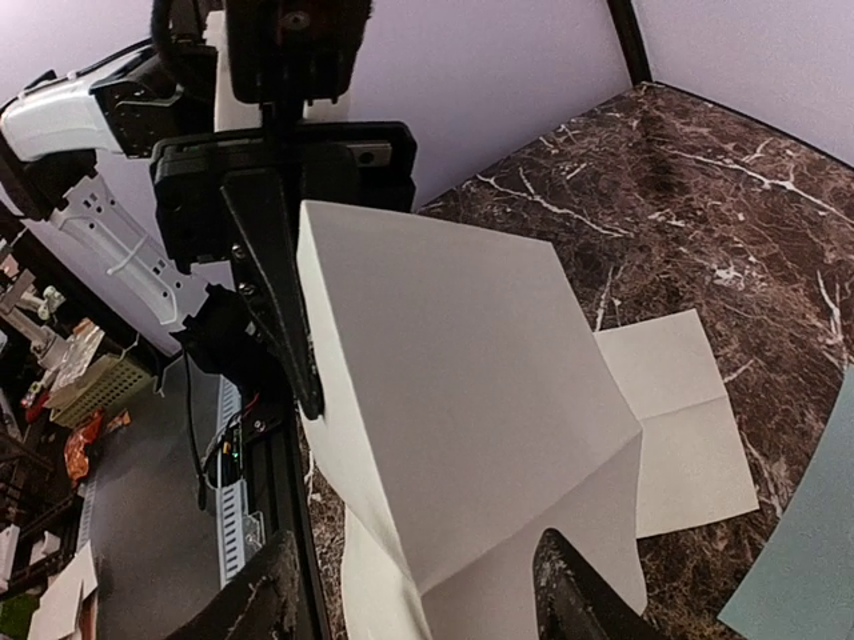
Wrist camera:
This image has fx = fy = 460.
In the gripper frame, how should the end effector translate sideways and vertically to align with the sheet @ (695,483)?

right 19.9 cm and down 13.3 cm

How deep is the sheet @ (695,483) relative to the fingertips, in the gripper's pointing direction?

approx. 13.2 cm

